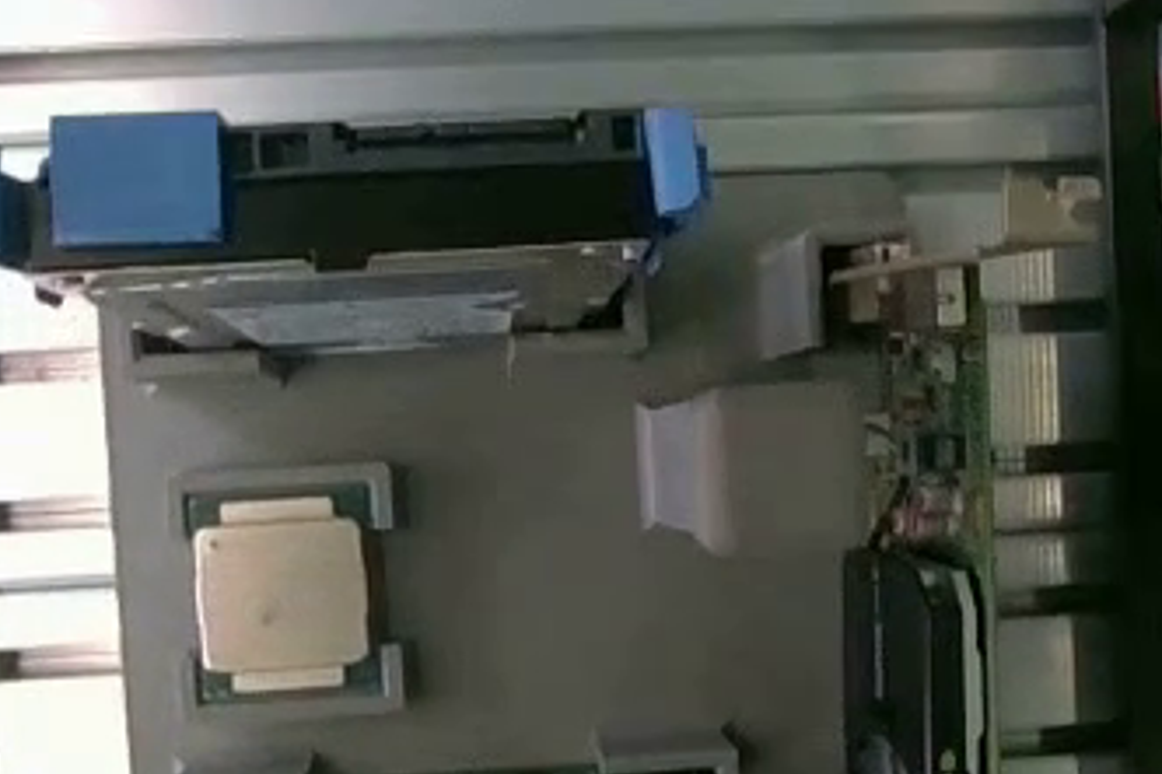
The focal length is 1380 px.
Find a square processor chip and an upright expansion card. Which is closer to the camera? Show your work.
Square processor chip: at (285, 597), depth ≈ 35.4 cm
Upright expansion card: at (918, 719), depth ≈ 31.0 cm
Compare the depths: 31.0 < 35.4
Closer to the camera: upright expansion card
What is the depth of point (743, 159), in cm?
37.9
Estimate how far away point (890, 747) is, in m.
0.324
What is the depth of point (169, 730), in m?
0.367
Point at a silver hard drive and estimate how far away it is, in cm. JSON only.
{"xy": [348, 225], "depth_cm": 22.0}
